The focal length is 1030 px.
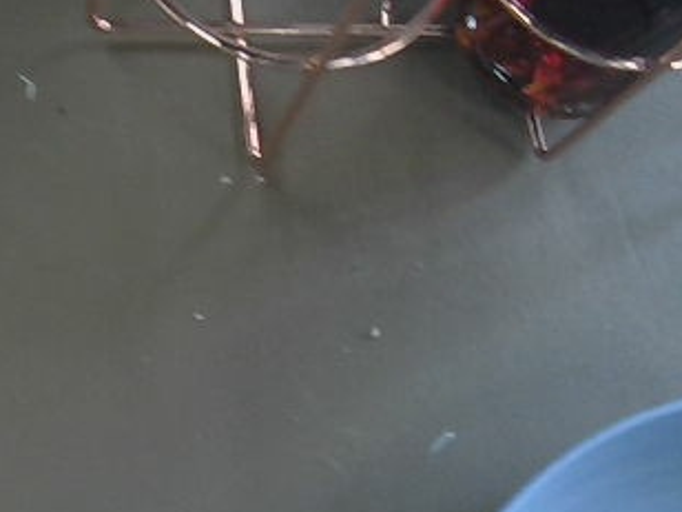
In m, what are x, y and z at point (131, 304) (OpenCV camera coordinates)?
(-0.055, 0.013, 0.267)

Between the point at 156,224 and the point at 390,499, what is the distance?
0.316ft

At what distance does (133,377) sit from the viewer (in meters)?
0.261

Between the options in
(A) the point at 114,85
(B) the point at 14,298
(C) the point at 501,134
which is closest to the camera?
(B) the point at 14,298

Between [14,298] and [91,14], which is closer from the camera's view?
[14,298]

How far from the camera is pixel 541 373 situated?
298mm

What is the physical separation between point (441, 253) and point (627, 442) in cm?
7.2

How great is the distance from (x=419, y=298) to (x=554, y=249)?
4.7 centimetres

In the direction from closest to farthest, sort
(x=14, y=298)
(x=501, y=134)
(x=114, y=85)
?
1. (x=14, y=298)
2. (x=114, y=85)
3. (x=501, y=134)

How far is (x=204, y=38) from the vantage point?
29.9 cm

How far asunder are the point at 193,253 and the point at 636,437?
125 mm

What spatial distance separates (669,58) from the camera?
28.1cm

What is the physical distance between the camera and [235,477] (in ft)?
0.855

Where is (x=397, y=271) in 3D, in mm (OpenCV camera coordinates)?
(16, 4, 294)

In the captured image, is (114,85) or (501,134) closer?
(114,85)

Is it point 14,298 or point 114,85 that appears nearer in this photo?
point 14,298

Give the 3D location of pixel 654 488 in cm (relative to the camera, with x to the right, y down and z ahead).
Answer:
(8.5, 6.4, 29.1)

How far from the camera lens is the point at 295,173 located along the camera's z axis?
11.60 inches

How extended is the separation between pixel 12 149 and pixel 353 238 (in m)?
0.097

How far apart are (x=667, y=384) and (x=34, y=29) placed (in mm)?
208

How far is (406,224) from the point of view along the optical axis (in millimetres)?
300

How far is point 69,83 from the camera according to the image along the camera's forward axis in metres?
0.283

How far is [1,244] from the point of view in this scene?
0.262m
